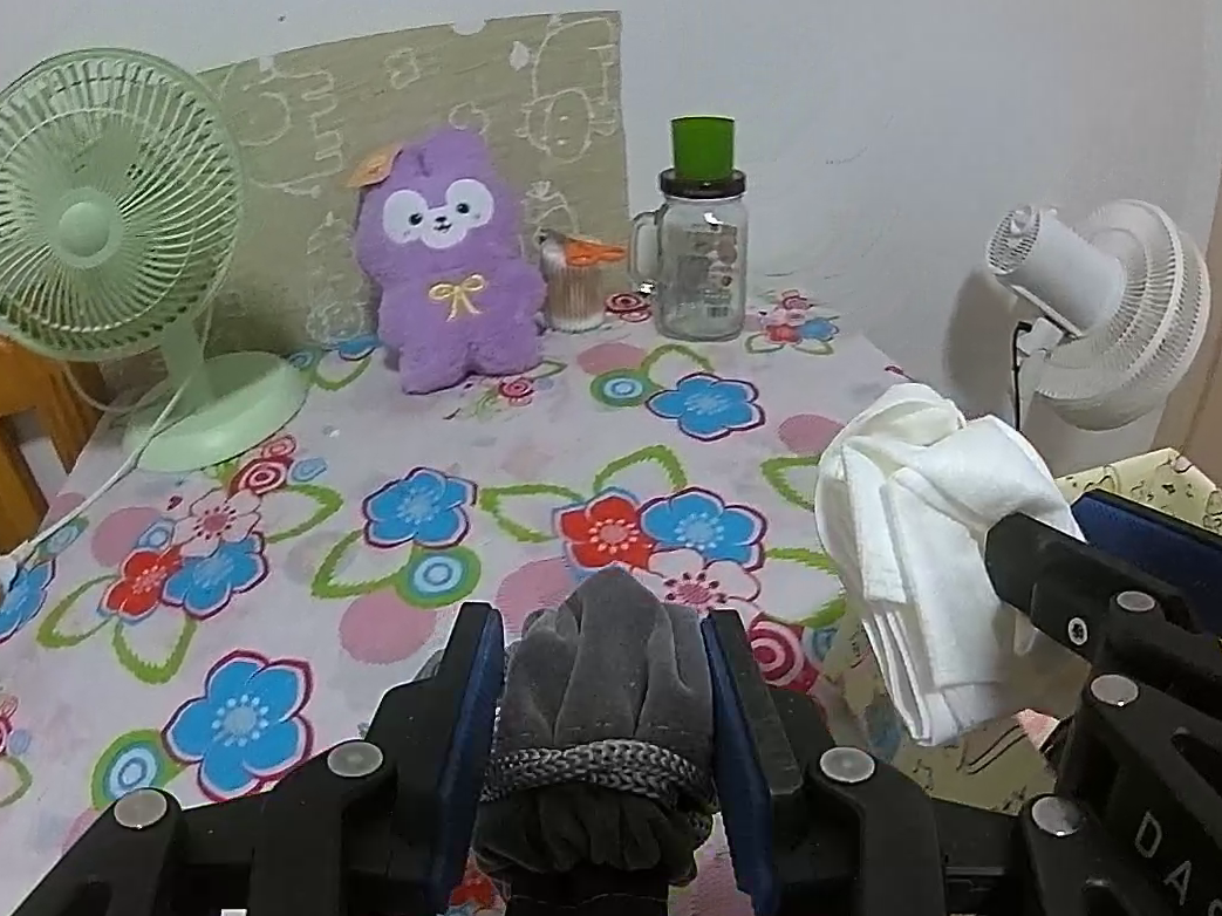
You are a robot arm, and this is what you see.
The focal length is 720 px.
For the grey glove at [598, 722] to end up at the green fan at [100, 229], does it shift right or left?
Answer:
left
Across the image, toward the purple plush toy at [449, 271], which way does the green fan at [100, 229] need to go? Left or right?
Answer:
right
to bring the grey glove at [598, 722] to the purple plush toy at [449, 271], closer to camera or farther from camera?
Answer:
farther
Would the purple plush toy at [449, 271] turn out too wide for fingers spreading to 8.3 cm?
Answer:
yes
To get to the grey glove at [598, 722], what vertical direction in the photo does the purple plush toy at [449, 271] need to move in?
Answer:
down
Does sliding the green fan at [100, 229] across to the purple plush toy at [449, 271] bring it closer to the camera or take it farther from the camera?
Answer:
farther
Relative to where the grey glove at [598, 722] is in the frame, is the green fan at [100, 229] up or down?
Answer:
up
